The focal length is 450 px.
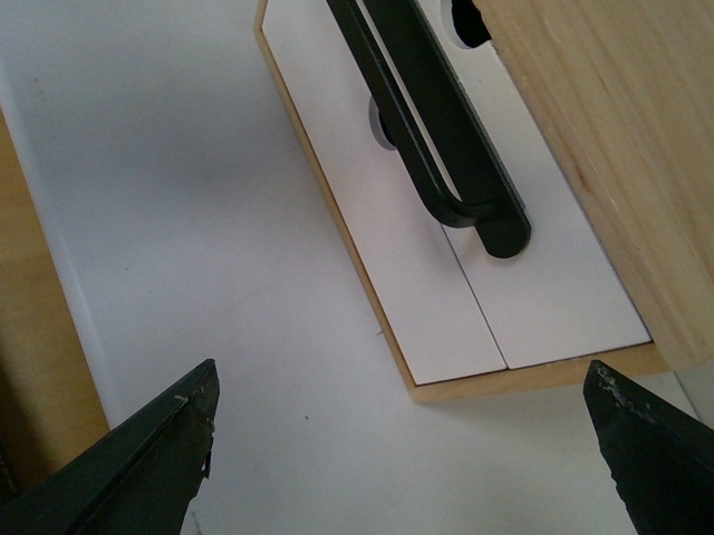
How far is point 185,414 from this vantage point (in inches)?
3.35

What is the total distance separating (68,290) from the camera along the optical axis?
0.894 ft

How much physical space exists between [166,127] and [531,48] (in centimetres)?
26.4

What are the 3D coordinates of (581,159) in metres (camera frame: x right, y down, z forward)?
(0.086, -0.043, 0.169)

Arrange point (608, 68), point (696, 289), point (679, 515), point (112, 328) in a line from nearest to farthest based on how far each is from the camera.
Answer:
point (679, 515) → point (696, 289) → point (608, 68) → point (112, 328)

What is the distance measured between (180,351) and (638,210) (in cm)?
26.2

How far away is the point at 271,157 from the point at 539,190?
0.758ft

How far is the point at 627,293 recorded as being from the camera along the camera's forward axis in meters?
0.17

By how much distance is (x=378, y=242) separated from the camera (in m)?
0.31

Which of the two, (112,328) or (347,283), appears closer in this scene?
(112,328)

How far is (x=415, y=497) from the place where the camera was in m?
0.32

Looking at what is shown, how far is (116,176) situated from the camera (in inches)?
12.05

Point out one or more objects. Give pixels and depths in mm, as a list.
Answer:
- drawer (570, 279): 186 mm

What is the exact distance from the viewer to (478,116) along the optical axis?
8.11 inches

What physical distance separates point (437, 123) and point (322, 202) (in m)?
0.17

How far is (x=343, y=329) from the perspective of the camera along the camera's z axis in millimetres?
333

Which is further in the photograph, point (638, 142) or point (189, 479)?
point (638, 142)

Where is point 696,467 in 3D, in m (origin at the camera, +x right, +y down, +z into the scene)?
(0.054, 0.031, 0.070)
